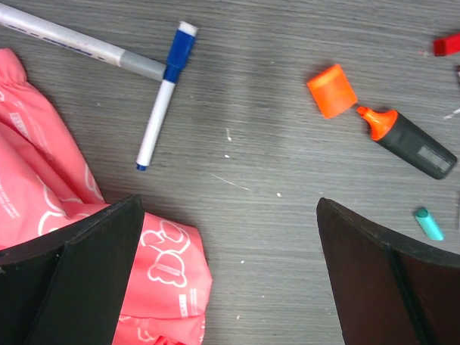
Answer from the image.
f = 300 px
Lateral offset direction of the orange cap at (334, 94) relative to the TCP: left or right?
right
To grab the orange-black highlighter at (394, 132), do I steer left or right?
right
In the approach direction, what's the distance between the fingertips and the orange cap at (334, 94)?
95 mm
